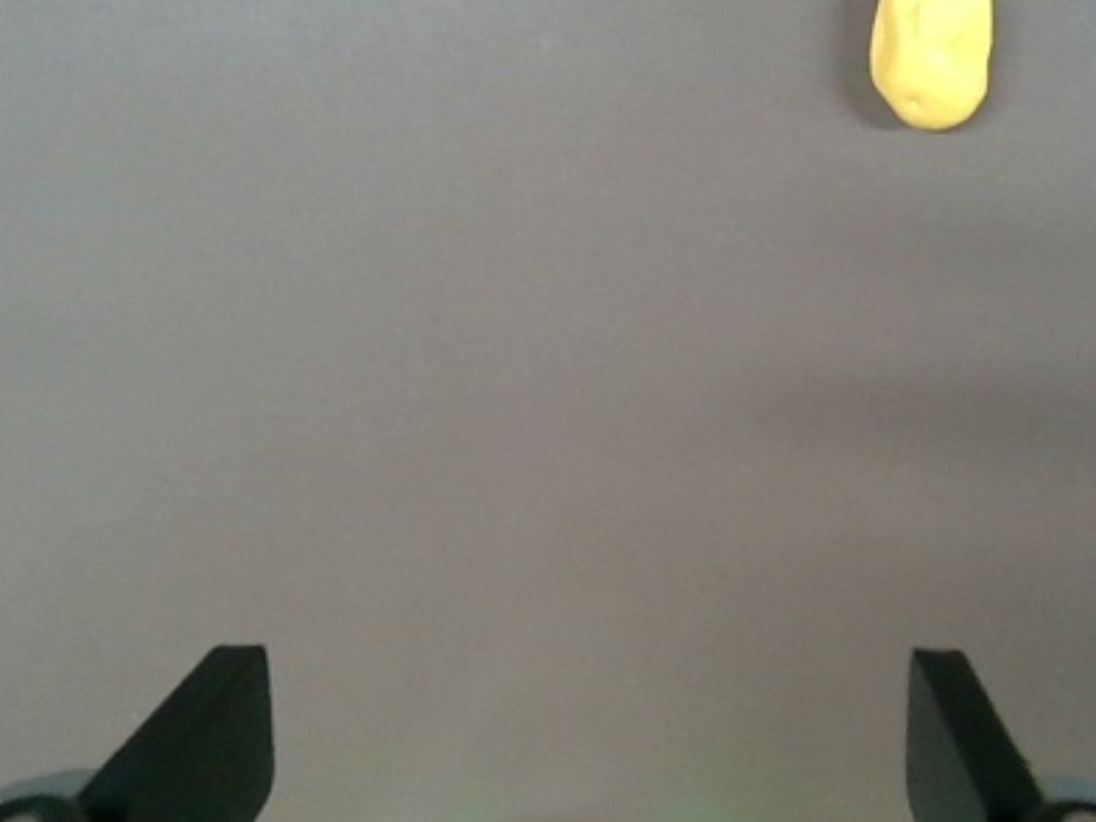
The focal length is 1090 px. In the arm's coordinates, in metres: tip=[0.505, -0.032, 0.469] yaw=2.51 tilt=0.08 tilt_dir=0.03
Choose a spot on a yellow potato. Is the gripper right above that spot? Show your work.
Yellow potato: pixel (935, 18)
Where the gripper would land: (689, 317)
Offset right in the picture ≈ 0.121 m
Offset up in the picture ≈ 0.150 m
Picture right, in the arm's axes = (cos(yaw), sin(yaw)) = (cos(2.51), sin(2.51)) = (-0.807, 0.590)
Picture up, in the arm's axes = (-sin(yaw), cos(yaw)) = (-0.590, -0.807)
Move = offset right × picture right + offset up × picture up = 0.121 × (-0.807, 0.590) + 0.150 × (-0.590, -0.807) = (-0.186, -0.050) m
Target = tip + move = (0.505, -0.032) + (-0.186, -0.050) = (0.319, -0.082) m
Length of the move = √((-0.186)² + (-0.050)²) = 0.193 m
Lined up (within 0.02 m)? 0.193 ≥ 0.02, so no
